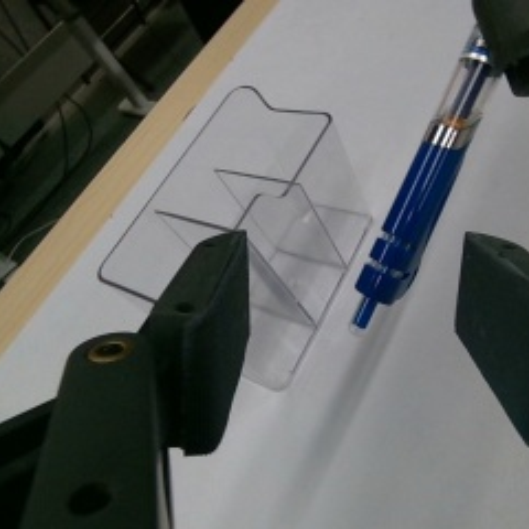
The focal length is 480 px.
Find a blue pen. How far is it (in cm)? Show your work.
Pixel: (391, 270)
Edge pixels: (408, 174), (448, 192)
Apparent size = √((448 - 408)² + (192 - 174)²) = 44 px
Real size ≈ 1.2 cm
Depth = focal length × real size / apparent size = 480 × 1.2 / 44 = 13.1 cm
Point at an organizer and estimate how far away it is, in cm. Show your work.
Pixel: (261, 179)
Edge pixels: (171, 168), (340, 280)
Apparent size = √((340 - 171)² + (280 - 168)²) = 203 px
Real size ≈ 11.5 cm
Depth = focal length × real size / apparent size = 480 × 11.5 / 203 = 27.2 cm
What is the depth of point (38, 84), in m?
1.450
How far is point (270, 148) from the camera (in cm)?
28.8
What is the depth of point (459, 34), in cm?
38.5
